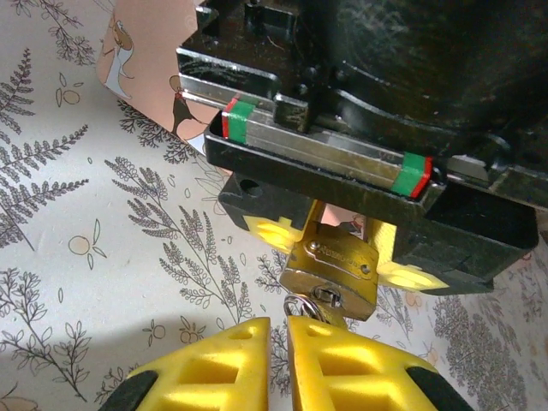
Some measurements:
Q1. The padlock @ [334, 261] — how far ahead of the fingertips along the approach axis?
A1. Something like 1.5 centimetres.

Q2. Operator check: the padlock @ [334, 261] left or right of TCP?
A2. It's right for the padlock @ [334, 261].

